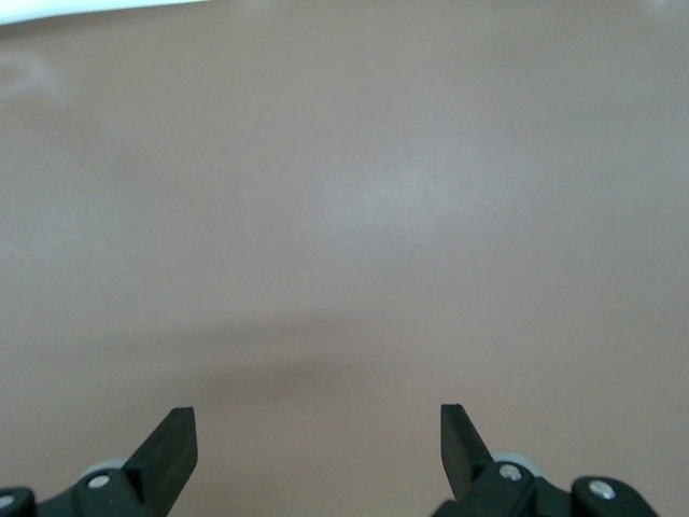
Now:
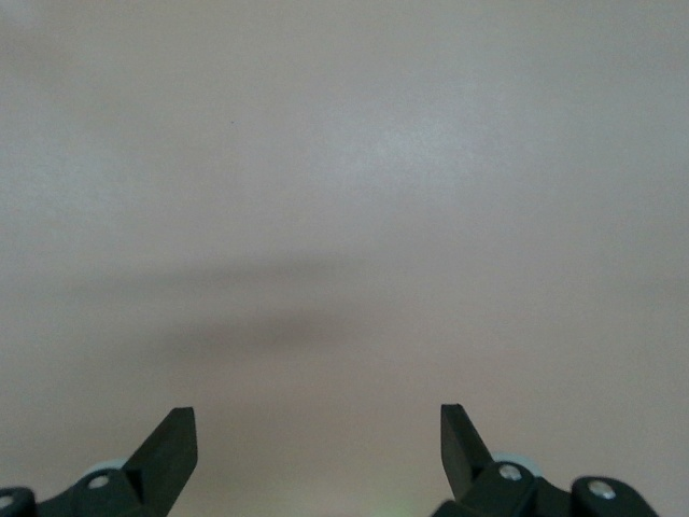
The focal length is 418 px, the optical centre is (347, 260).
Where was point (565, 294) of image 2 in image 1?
[542, 322]
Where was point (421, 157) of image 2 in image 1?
[402, 202]
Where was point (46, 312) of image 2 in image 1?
[64, 351]
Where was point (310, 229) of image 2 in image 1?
[305, 269]
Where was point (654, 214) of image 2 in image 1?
[615, 246]
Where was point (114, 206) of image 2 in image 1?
[130, 252]
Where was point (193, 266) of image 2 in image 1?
[199, 305]
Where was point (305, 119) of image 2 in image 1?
[299, 172]
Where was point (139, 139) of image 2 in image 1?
[153, 193]
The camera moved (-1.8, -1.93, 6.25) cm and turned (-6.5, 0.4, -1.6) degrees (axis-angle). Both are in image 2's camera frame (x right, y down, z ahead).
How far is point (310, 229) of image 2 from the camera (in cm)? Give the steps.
Match in image 1: (305, 269)
Lens distortion: small
With the camera's turn undone = (305, 269) rotated by (6.5, -0.4, 1.6) degrees = (302, 220)
Shift in y = 220 - 229 = -9 px, too small to triangulate
Estimated depth: about 60.7 cm
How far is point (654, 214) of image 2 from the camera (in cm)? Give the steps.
Match in image 1: (615, 246)
Lens distortion: small
With the camera's turn undone = (615, 246) rotated by (6.5, -0.4, 1.6) degrees = (614, 206)
Shift in x = 614 - 654 = -40 px
Pixels from centre = 614 - 347 = 267 px
Depth = (focal length * move right - pixels from centre * move ahead) / shift = (418 * (-1.8) - 267 * 6.25) / (-40) = (-752.4 - 1668.75) / (-40) = -2421.15 / (-40) = 60.5 cm
